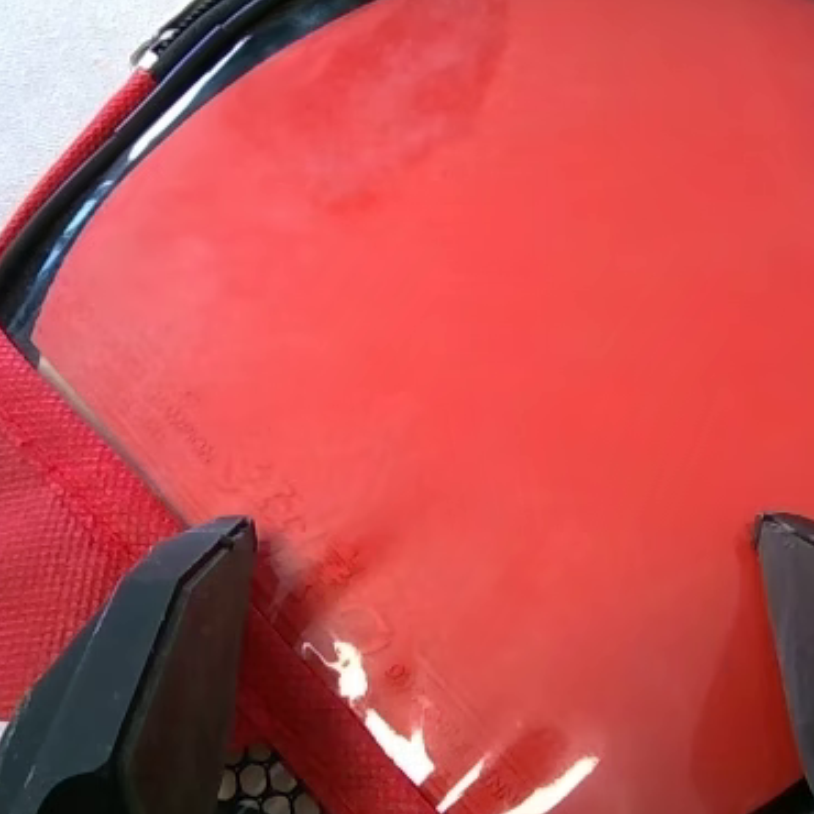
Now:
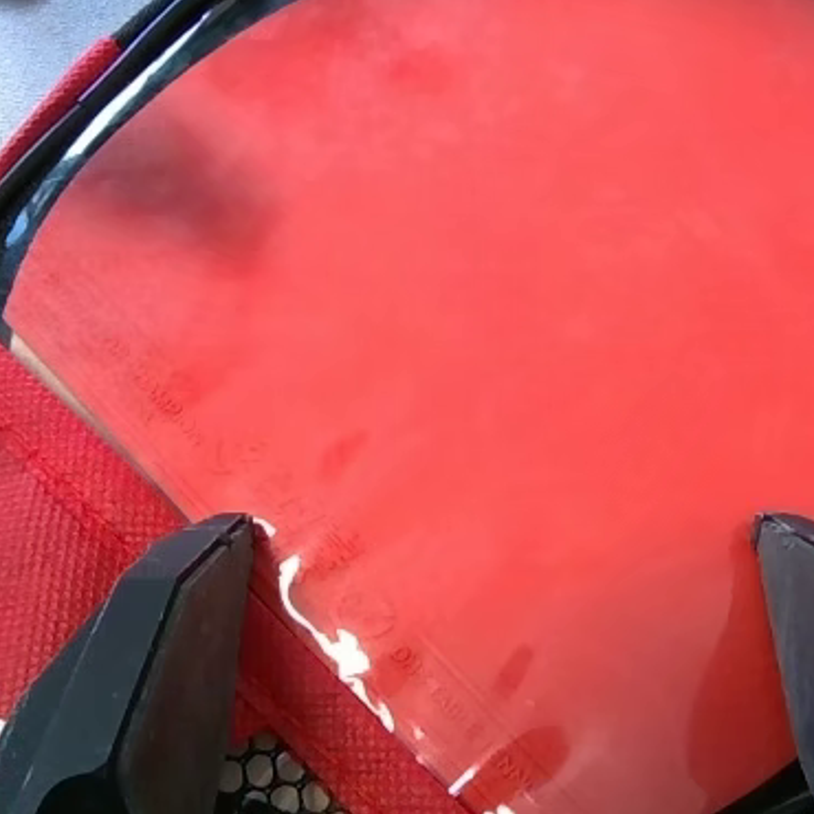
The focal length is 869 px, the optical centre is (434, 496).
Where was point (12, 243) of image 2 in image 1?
[46, 267]
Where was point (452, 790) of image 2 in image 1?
[439, 808]
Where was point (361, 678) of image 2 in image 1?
[356, 694]
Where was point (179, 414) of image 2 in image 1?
[191, 433]
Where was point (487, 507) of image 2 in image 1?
[489, 523]
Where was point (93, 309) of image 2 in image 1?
[122, 327]
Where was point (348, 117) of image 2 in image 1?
[371, 142]
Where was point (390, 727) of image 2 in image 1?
[382, 743]
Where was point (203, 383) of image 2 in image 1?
[221, 399]
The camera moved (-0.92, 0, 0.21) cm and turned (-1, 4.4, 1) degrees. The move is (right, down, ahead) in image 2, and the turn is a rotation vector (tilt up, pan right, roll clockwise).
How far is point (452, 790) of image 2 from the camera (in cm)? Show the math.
Match in image 1: (439, 808)
Lens distortion: small
Without the rotation = (439, 808) rotated by (1, -4.4, -1) degrees = (378, 792)
Parallax in x = 378 − 452 = -74 px
Pixels from centre = 378 − 434 = -56 px
Depth = (focal length × move right − pixels from centre × move ahead) ÷ parallax = (869 × (-0.92) − (-56) × 0.21) ÷ (-74) = (-799.48 − (-11.76)) ÷ (-74) = -787.72 ÷ (-74) = 10.6 cm
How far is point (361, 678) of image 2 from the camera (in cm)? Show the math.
Match in image 1: (356, 694)
Lens distortion: small
Without the rotation = (356, 694) rotated by (1, -4.4, -1) degrees = (292, 682)
Parallax in x = 292 − 361 = -69 px
Pixels from centre = 292 − 434 = -142 px
Depth = (focal length × move right − pixels from centre × move ahead) ÷ parallax = (869 × (-0.92) − (-142) × 0.21) ÷ (-69) = (-799.48 − (-29.82)) ÷ (-69) = -769.66 ÷ (-69) = 11.2 cm
